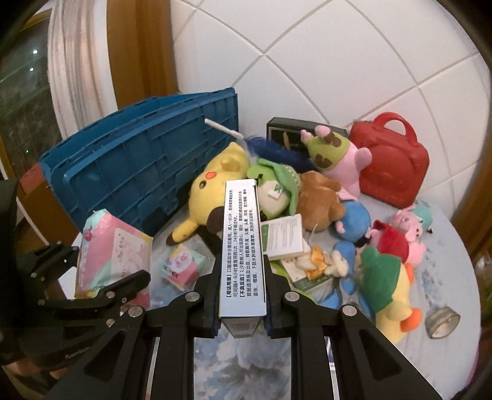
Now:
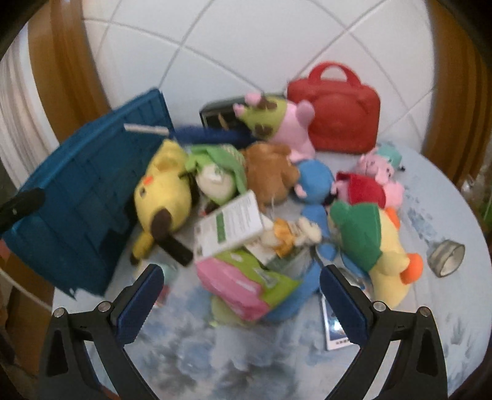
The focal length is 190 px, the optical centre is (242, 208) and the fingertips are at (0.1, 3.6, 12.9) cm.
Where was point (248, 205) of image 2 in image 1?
[294, 226]
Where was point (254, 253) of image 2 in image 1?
[287, 269]
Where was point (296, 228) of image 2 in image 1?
[329, 259]
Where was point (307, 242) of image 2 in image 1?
[335, 273]
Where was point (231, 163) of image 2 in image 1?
[291, 185]
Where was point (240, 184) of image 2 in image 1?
[292, 206]
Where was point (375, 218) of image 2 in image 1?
[397, 269]
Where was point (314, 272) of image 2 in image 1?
[331, 301]
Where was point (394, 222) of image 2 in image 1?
[409, 277]
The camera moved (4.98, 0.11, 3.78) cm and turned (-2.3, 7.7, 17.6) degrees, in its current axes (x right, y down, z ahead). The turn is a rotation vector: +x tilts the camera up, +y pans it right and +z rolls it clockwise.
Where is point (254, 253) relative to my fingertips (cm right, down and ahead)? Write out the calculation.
Match in image 1: (287, 269)
Lens distortion: too large to triangulate
Depth ≈ 33.8 cm
Right of the camera = (x - centre x) × depth / focal length = (254 - 242) × 33.8 / 190 = 2.1 cm
Down from the camera = (y - centre y) × depth / focal length = (253 - 208) × 33.8 / 190 = 8.0 cm
Offset = (right, down, depth) - fingertips = (2.1, 8.0, 33.8) - (0.1, 3.6, 12.9) = (2.0, 4.4, 20.9) cm
Is that point where the fingertips would close? no
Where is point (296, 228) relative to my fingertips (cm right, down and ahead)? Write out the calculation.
Match in image 1: (329, 259)
Lens distortion: too large to triangulate
Depth ≈ 32.7 cm
Right of the camera ≈ 9.6 cm
Down from the camera ≈ 3.5 cm
Offset = (right, down, depth) - fingertips = (9.6, 3.5, 32.7) - (0.1, 3.6, 12.9) = (9.5, -0.1, 19.8) cm
Is that point where the fingertips would close? no
